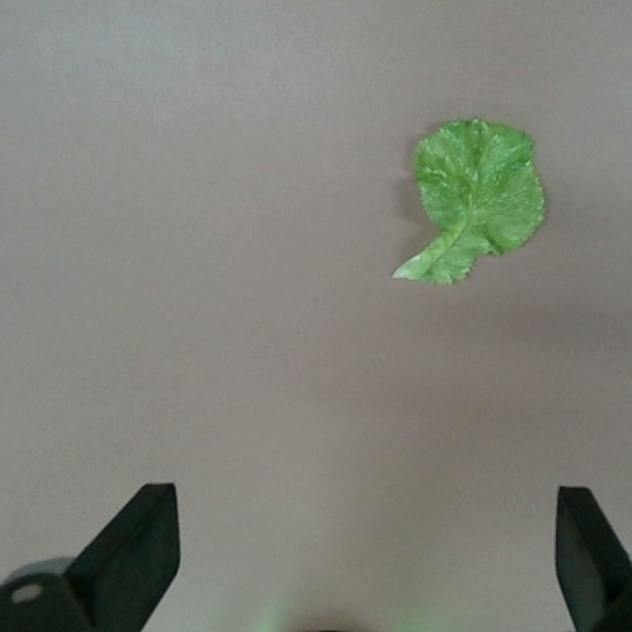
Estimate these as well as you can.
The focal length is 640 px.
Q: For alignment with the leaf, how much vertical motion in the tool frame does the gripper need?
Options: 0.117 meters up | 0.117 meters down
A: 0.117 meters up
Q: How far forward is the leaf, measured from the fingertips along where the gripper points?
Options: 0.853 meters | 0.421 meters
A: 0.421 meters
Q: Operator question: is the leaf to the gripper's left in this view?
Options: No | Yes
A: No
